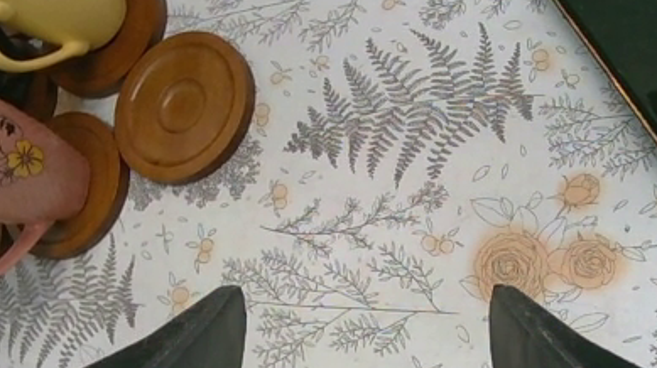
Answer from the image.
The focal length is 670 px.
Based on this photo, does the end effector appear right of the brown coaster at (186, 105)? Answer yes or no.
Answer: yes
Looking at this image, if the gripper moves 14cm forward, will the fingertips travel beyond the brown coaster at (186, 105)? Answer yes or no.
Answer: no
